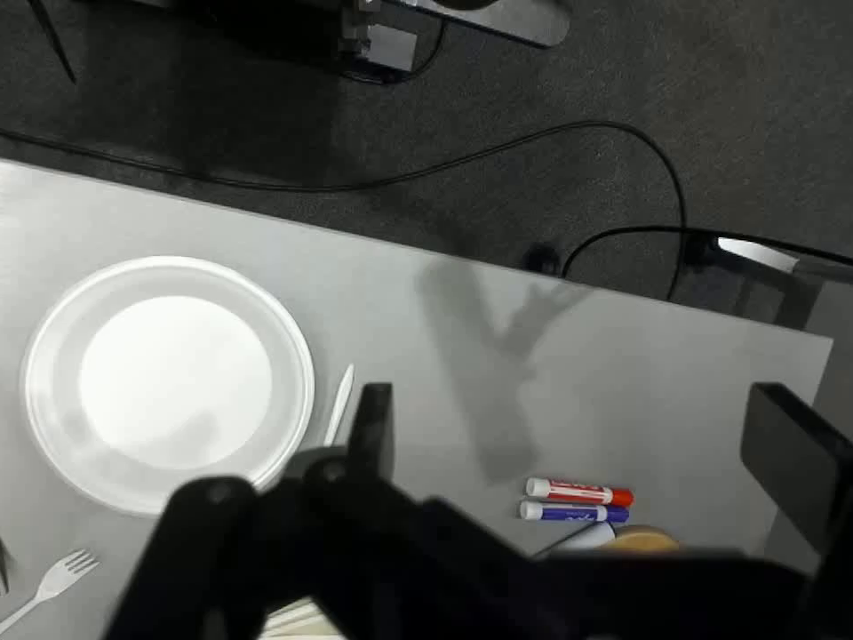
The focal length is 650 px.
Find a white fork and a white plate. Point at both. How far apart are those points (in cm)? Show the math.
White fork: at (75, 565), depth ≈ 56.5 cm
White plate: at (171, 376), depth ≈ 55.1 cm
Difference in the image plane ≈ 18.7 cm
Depth difference = 56.5 − 55.1 = 1.4 cm
Distance = √(difference in the image plane² + depth difference²) = √(18.7² + 1.4²) = 18.8 cm
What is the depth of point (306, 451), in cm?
57.0
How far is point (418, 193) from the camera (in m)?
1.332
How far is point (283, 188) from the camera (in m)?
1.258
